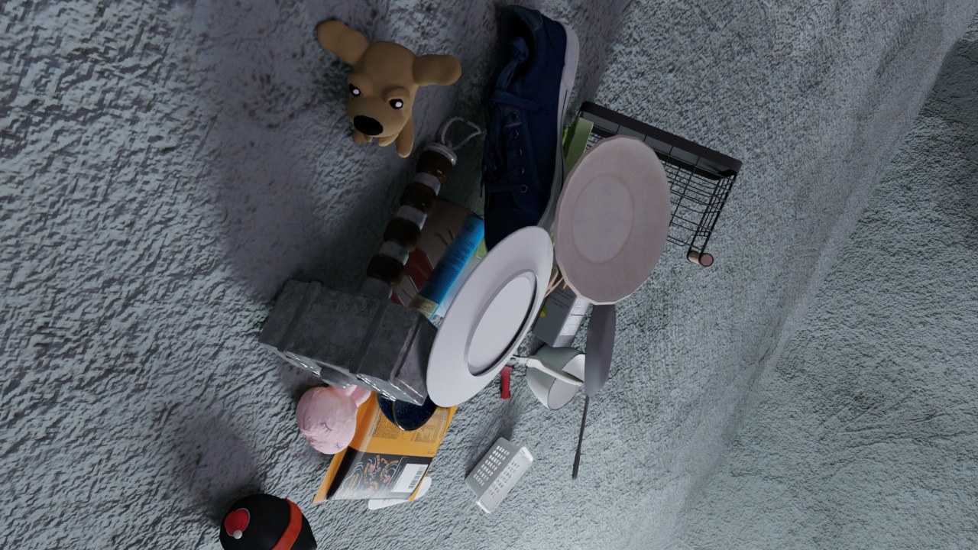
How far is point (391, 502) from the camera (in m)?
1.06
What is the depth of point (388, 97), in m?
0.61
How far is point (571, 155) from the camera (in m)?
0.80
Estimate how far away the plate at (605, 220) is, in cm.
78.6
